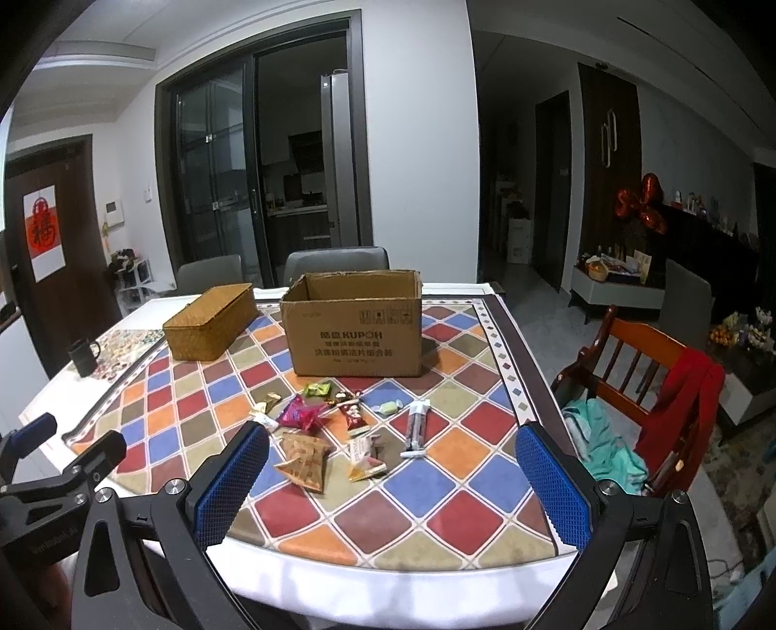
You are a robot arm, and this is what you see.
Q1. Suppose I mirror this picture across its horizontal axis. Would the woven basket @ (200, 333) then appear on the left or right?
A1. left

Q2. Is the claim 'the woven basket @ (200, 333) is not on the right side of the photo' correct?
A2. yes

